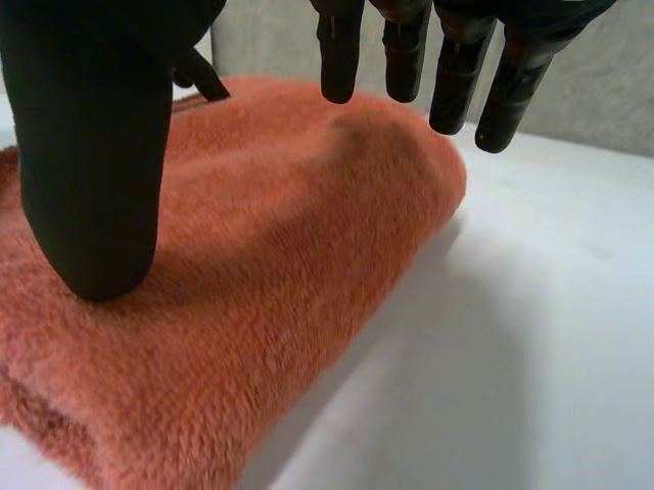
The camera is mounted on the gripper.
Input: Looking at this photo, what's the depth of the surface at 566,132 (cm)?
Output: About 52.3 centimeters
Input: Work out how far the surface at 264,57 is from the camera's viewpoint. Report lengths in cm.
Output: About 78.3 centimeters
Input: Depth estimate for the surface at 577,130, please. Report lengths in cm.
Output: About 51.5 centimeters
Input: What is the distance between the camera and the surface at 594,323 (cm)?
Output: About 24.9 centimeters
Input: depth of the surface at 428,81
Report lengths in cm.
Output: About 60.8 centimeters
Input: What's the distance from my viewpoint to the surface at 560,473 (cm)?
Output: About 17.8 centimeters
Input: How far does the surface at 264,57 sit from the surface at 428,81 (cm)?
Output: About 34.7 centimeters
